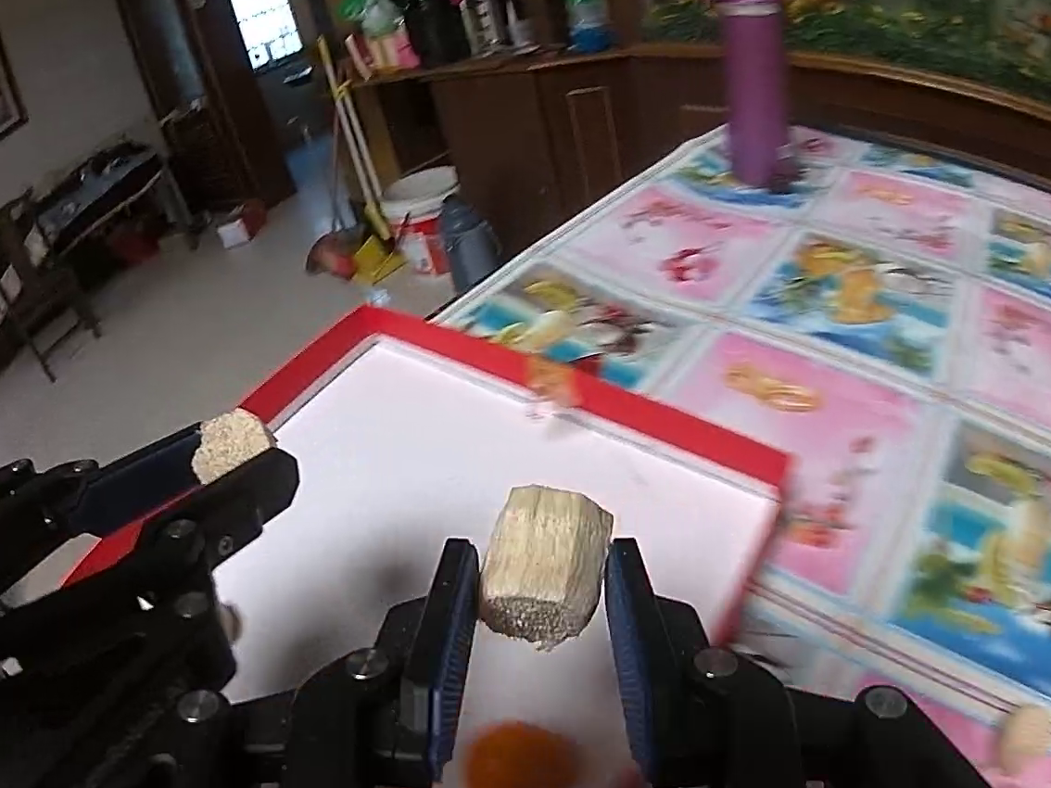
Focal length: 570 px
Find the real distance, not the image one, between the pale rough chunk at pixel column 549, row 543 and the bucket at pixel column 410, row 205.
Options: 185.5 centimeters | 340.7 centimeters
185.5 centimeters

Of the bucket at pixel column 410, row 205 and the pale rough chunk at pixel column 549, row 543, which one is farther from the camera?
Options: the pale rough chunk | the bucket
the bucket

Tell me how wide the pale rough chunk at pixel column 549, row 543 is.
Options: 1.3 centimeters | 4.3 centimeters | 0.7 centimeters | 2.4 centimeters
2.4 centimeters

